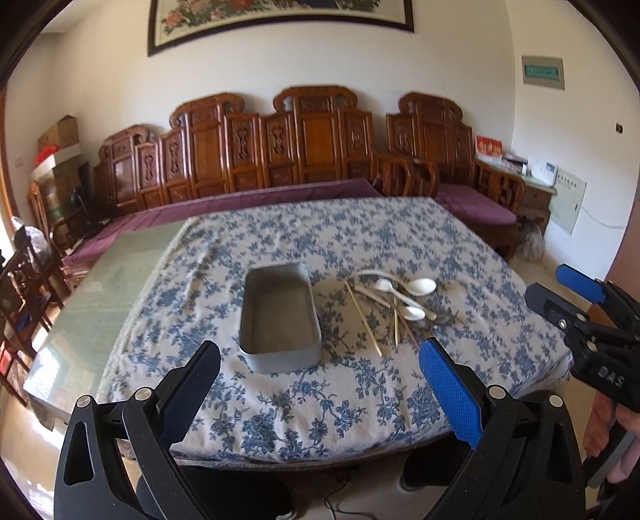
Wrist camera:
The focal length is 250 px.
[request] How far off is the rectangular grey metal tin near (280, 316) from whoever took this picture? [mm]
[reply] roughly 447 millimetres
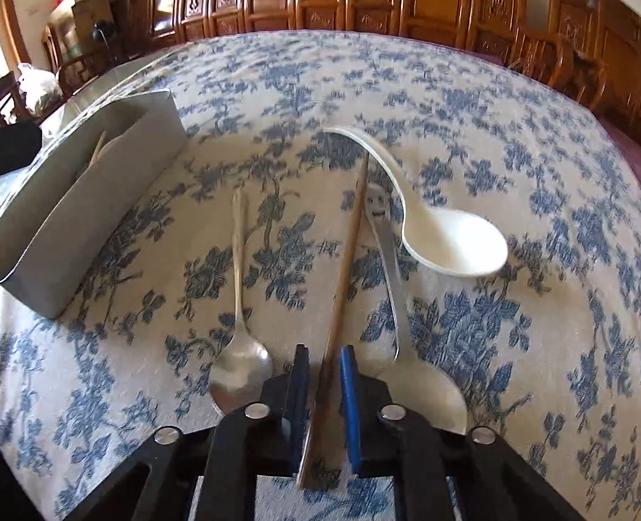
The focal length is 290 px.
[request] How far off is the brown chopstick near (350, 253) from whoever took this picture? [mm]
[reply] roughly 160 millimetres
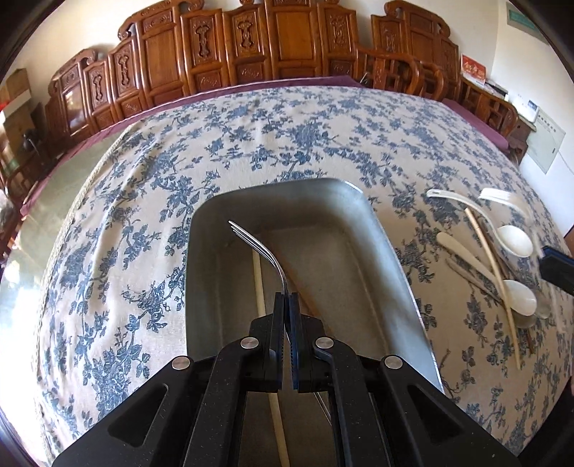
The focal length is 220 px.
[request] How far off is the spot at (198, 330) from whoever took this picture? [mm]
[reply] roughly 113 millimetres
